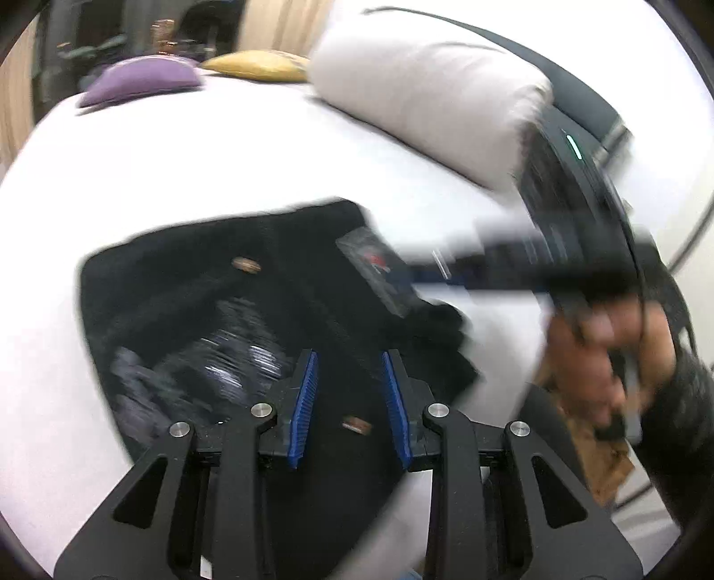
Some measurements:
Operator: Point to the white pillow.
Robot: <424, 98>
